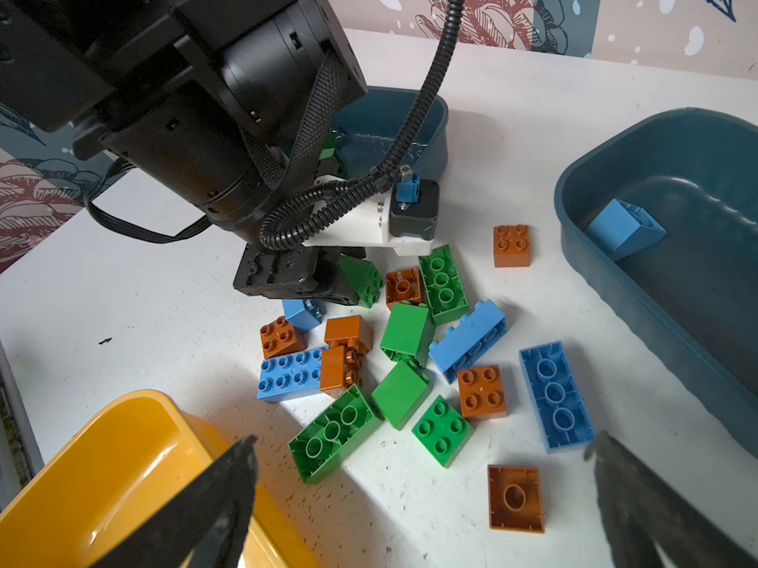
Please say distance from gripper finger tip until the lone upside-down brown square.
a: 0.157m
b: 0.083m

a

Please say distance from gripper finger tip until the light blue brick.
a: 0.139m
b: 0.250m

b

